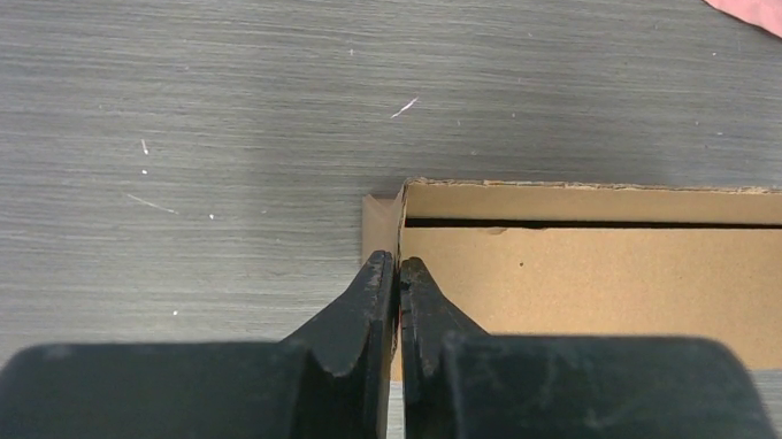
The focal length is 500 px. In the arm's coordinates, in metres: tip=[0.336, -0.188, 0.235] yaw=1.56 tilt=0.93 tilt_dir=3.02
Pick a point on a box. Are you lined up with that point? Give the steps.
Box: pixel (749, 268)
Spot straight below the gripper: (355, 247)
Gap right in the picture ≈ 0.146 m
Gap up in the picture ≈ -0.004 m
Picture right, in the arm's axes = (cos(yaw), sin(yaw)) = (cos(1.56), sin(1.56)) = (0.011, 1.000)
Picture up, in the arm's axes = (-sin(yaw), cos(yaw)) = (-1.000, 0.011)
Move = gap right × picture right + gap up × picture up = 0.146 × (0.011, 1.000) + (-0.004) × (-1.000, 0.011) = (0.006, 0.146) m
Target = tip + move = (0.336, -0.188) + (0.006, 0.146) = (0.342, -0.042) m
Length of the move = √(0.006² + 0.146²) = 0.146 m
Lined up (within 0.02 m)? 0.146 ≥ 0.02, so no
